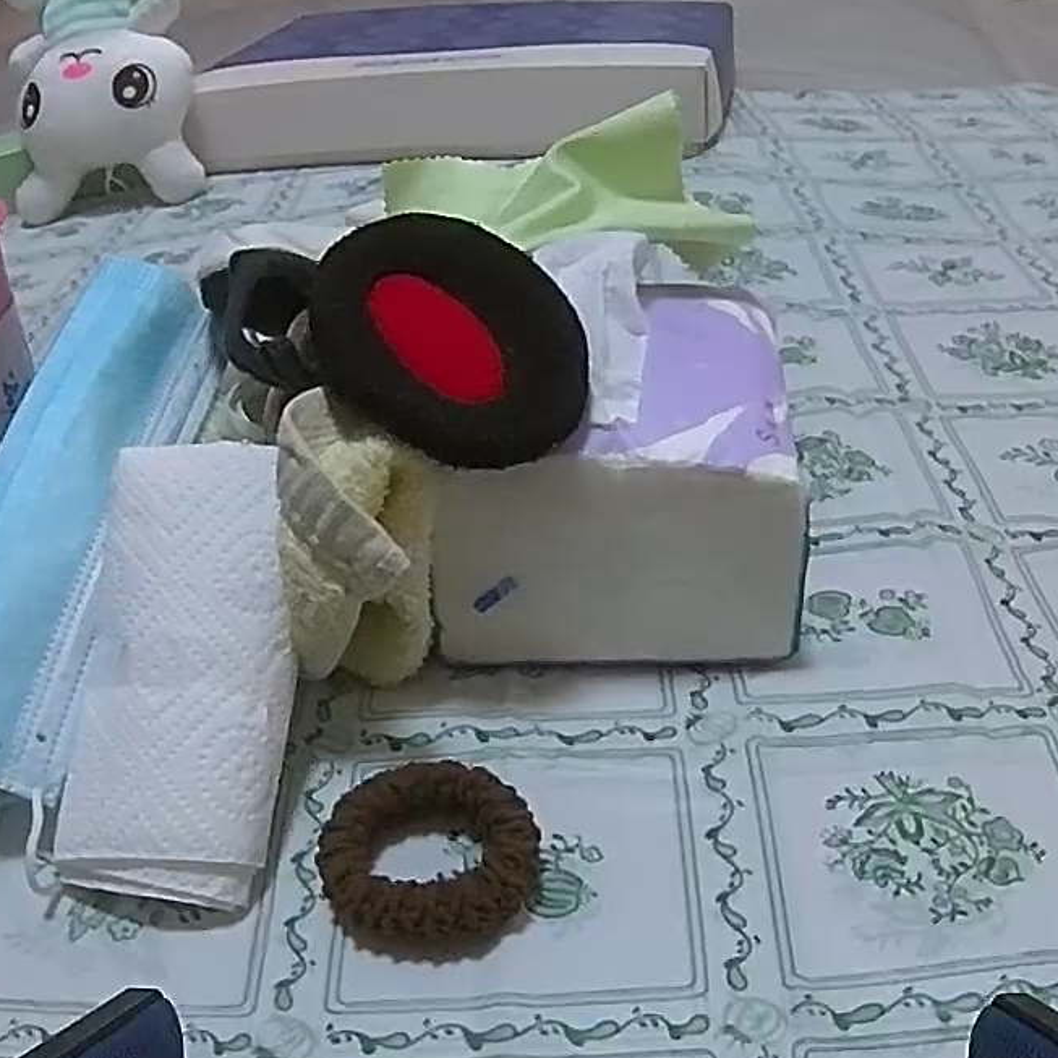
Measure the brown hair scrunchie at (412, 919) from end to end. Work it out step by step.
True size ≈ 5.1 cm
Edge pixels: (318, 859), (538, 859)
Size in pixels = 538 - 318 = 220 px
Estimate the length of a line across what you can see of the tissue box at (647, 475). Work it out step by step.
True size ≈ 8.7 cm
Edge pixels: (447, 477), (798, 474)
Size in pixels = √((798 - 447)² + (477 - 474)²) = 351 px
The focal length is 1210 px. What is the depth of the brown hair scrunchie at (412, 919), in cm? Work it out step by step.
Distance = focal length × true size / size in pixels = 1210 × 5.1 / 220 = 28.1 cm
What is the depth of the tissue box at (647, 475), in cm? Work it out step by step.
Distance = focal length × true size / size in pixels = 1210 × 8.7 / 351 = 30.0 cm
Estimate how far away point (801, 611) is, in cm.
31.9
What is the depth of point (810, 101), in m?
0.765
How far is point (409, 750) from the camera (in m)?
0.313
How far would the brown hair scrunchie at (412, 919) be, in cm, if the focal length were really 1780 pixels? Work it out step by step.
Distance = focal length × true size / size in pixels = 1780 × 5.1 / 220 = 41.3 cm
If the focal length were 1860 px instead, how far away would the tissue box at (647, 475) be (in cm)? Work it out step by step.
Distance = focal length × true size / size in pixels = 1860 × 8.7 / 351 = 46.1 cm
